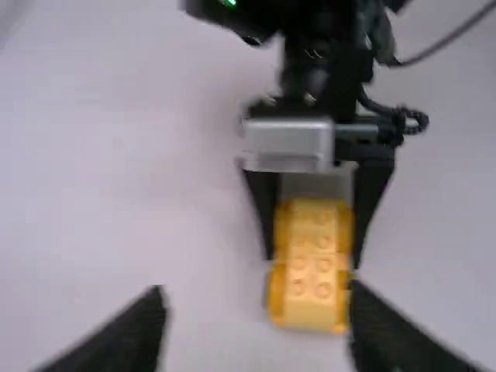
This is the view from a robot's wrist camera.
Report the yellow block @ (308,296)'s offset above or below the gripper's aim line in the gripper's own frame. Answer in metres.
0.078 m down
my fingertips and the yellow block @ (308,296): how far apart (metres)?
~0.115 m
